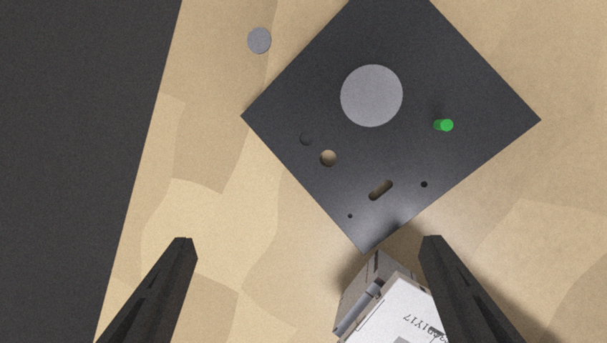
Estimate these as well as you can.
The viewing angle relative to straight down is 16°.
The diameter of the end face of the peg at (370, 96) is 4 cm.
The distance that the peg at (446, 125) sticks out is 3 cm.
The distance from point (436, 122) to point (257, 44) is 15 cm.
